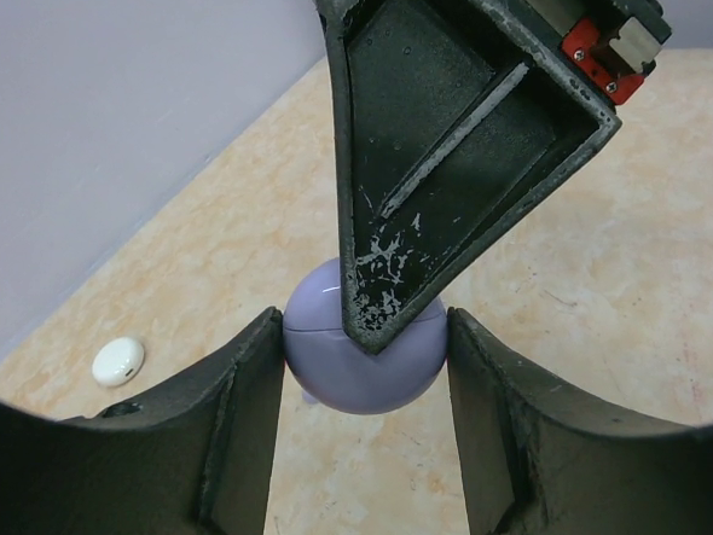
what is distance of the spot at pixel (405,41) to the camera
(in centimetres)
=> 10.5 cm.
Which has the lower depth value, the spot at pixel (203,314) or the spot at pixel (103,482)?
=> The spot at pixel (103,482).
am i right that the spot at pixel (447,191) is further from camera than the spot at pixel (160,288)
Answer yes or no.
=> No.
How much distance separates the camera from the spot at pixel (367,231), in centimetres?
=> 11.8 cm.
